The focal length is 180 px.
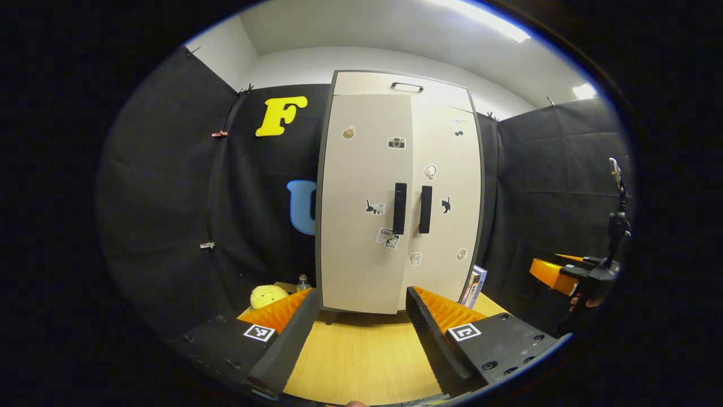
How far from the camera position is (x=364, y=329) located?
510 millimetres

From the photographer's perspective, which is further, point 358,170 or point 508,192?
point 508,192

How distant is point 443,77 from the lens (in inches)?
36.75

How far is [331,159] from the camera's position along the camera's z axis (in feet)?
1.41

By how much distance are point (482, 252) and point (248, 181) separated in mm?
1423

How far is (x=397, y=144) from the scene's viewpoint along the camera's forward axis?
40.4 centimetres

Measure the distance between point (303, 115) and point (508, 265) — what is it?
1.55 meters

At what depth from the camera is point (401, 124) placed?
1.310ft

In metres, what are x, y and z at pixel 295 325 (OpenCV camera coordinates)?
(-0.041, 0.085, 0.084)

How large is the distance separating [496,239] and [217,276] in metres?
1.66

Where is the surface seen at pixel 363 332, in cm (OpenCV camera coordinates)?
(0.8, 51.0, 48.9)

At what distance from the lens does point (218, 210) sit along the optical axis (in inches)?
30.15

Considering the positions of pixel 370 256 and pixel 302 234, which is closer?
pixel 370 256

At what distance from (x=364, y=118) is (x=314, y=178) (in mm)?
549

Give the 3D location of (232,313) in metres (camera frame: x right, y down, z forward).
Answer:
(-0.807, 0.770, 0.712)

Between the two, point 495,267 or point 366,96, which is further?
point 495,267

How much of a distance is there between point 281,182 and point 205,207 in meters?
0.47

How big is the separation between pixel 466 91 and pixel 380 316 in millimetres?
1002

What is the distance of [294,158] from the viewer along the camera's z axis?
34.61 inches

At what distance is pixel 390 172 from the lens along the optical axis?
0.41m

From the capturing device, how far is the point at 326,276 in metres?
0.44
